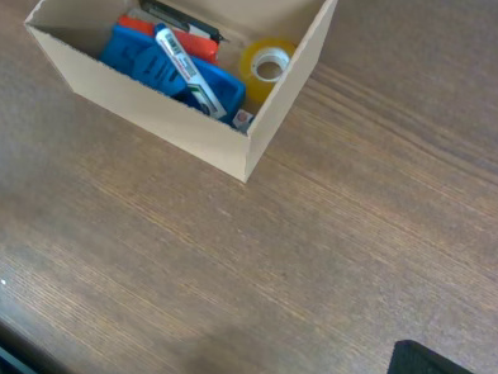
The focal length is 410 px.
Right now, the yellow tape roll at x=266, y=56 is 0.335 metres from the gripper tips.
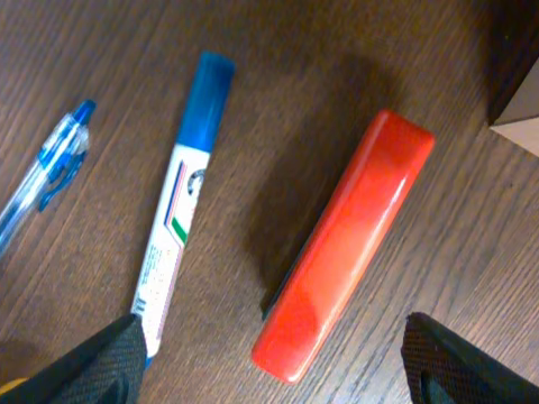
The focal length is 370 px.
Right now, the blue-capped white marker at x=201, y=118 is 0.090 metres from the gripper tips.
